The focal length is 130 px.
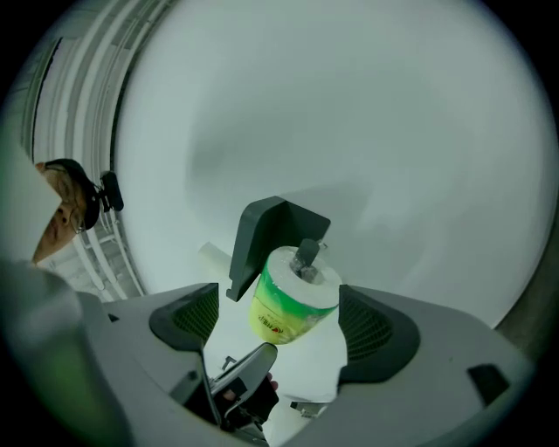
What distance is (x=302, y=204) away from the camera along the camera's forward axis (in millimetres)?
208

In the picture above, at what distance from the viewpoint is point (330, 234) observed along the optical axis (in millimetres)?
206

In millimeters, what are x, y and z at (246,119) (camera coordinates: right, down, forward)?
(-49, -176, 195)

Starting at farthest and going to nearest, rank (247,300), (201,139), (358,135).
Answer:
(247,300), (201,139), (358,135)

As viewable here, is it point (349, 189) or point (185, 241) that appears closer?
point (349, 189)

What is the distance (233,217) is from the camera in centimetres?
26.3

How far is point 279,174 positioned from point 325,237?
128mm

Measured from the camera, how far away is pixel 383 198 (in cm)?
16.1

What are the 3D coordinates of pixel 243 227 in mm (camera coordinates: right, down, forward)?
(-35, 9, 144)

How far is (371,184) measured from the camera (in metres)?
0.163

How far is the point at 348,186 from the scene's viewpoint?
0.176m

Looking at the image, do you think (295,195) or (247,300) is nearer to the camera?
(295,195)

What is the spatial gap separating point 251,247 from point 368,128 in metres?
0.230

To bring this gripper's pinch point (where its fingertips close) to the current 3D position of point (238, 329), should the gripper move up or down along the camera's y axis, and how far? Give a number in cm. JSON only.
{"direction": "down", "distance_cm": 36.2}

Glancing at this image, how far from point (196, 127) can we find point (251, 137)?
0.512 ft

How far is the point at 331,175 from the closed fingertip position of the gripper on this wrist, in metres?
0.166

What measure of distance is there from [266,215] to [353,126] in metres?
0.177

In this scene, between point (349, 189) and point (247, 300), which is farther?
point (247, 300)

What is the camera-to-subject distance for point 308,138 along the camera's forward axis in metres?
0.175

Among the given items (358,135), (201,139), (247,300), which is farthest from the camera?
(247,300)

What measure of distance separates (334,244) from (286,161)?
157mm

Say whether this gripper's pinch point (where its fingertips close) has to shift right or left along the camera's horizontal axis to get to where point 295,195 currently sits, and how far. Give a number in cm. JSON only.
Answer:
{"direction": "right", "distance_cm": 4.1}

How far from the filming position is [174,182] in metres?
0.301

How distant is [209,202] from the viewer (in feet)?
0.902

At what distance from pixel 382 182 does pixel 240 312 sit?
1.569ft

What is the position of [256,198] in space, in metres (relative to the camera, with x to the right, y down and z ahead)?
(-0.033, -0.037, 0.232)

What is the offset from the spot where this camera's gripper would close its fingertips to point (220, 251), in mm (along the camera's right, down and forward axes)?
(-126, 26, 197)
